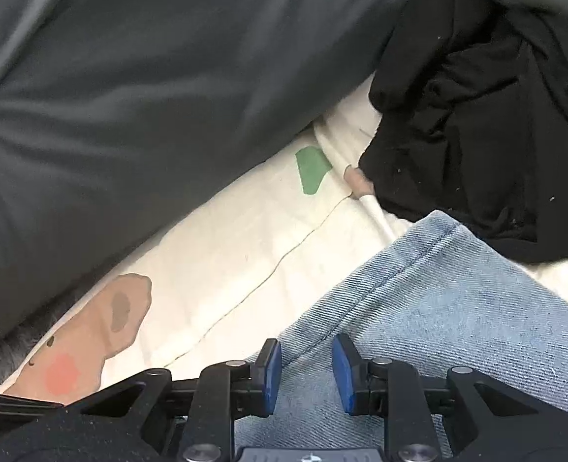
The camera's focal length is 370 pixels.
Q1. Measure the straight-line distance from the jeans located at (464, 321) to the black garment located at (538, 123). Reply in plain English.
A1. My estimate is 0.156 m.

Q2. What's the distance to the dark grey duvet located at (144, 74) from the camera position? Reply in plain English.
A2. Depth: 0.255 m.

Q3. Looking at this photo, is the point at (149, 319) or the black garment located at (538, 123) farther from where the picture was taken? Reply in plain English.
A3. The point at (149, 319) sits farther back.

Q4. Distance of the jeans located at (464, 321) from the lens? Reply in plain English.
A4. 0.118 m from the camera.

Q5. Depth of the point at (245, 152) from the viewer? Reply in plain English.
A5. Roughly 0.321 m.

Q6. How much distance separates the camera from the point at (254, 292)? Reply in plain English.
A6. Roughly 0.236 m from the viewpoint.

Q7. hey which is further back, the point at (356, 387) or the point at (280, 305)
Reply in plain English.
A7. That would be the point at (280, 305).

